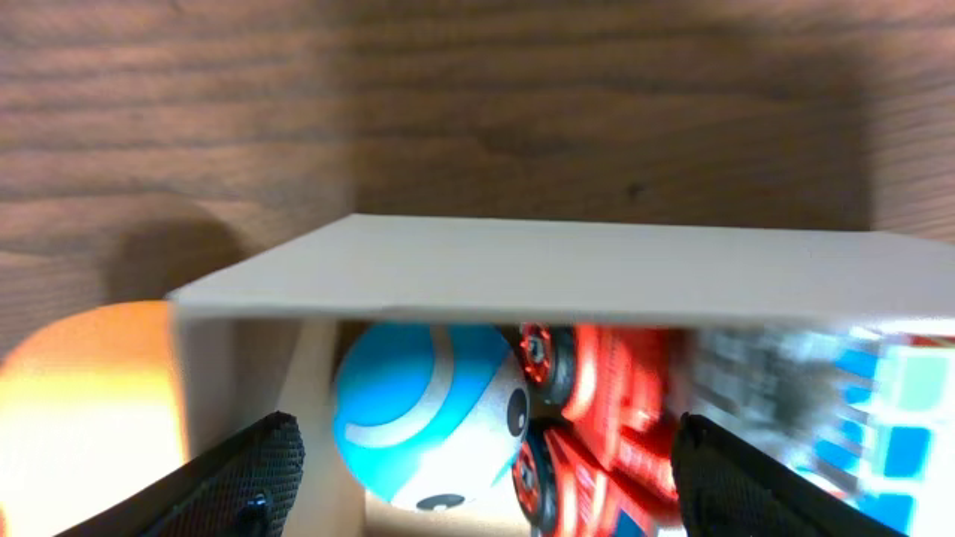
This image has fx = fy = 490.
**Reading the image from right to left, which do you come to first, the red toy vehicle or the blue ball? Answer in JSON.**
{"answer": "the red toy vehicle"}

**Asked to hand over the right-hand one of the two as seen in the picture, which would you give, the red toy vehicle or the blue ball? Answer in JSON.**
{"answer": "the red toy vehicle"}

